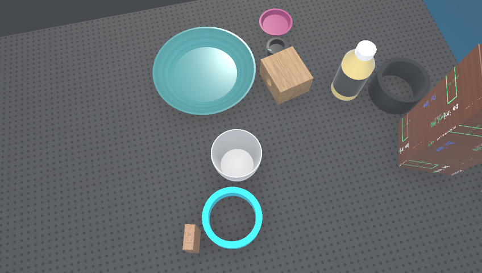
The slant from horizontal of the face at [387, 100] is 90°.
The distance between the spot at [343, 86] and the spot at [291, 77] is 9.3 cm.
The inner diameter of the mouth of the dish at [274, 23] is 6.1 cm.
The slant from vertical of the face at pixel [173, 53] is 62°.
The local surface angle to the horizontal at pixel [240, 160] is 0°.
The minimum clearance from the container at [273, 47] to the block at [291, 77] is 1.0 cm.
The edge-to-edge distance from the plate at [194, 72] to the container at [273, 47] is 3.2 cm.
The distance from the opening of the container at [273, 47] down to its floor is 1.4 cm.
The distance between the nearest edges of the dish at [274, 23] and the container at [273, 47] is 1.1 cm.
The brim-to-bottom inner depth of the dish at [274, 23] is 0.9 cm.
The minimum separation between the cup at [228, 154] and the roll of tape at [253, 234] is 0.9 cm.
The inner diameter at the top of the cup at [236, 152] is 7.8 cm.
